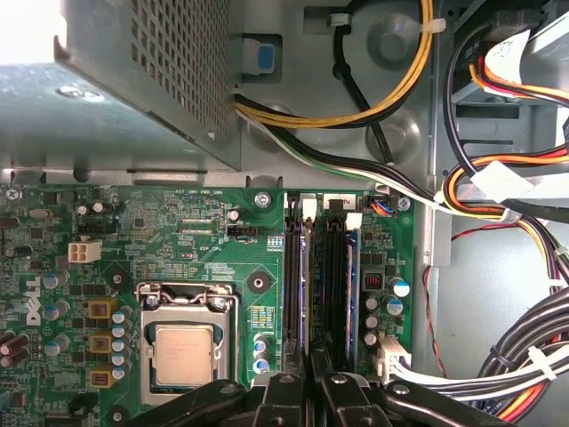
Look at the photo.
**What's the distance to the spot at pixel (399, 19) from the camera position?**
0.187 meters

**Would the spot at pixel (412, 358) be more than 0.1 meters from the camera in this shot? True or false?**
true

**How far away from the viewer does the spot at pixel (236, 272) sit?**
0.185 meters

**How much further from the lens than the spot at pixel (505, 94) is the spot at pixel (362, 249)?**
0.058 meters

